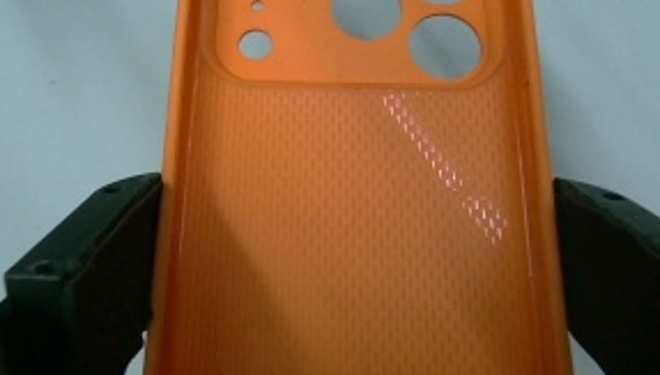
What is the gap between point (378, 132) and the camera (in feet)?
0.307

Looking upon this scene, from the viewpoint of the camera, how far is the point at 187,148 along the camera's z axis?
0.090 meters

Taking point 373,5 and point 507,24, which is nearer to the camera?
point 507,24

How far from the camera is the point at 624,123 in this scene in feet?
0.557

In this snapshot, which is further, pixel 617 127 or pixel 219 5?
pixel 617 127

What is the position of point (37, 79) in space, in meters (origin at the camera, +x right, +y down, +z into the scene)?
(-0.103, -0.038, 0.168)

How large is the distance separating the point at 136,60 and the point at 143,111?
0.063 ft

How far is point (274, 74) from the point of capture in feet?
0.315

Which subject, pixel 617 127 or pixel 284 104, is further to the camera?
pixel 617 127

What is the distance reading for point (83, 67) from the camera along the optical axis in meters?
0.169

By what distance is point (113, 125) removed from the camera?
0.165 metres

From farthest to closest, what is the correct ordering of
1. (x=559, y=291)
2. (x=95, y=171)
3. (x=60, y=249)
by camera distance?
1. (x=95, y=171)
2. (x=559, y=291)
3. (x=60, y=249)

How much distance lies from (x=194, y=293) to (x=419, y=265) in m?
0.039

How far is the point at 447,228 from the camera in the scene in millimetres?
89

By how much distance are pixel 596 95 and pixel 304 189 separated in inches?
5.06

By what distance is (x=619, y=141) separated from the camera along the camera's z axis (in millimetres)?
168

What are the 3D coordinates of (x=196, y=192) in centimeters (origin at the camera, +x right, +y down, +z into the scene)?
(-2.4, 0.1, 8.9)

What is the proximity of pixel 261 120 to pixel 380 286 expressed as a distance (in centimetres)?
3.7

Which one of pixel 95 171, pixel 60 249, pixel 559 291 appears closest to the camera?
pixel 60 249

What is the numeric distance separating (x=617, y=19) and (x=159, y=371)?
18.4 cm

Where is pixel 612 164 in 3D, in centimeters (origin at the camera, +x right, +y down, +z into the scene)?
(9.2, -0.8, 16.7)

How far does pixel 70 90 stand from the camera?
0.167m
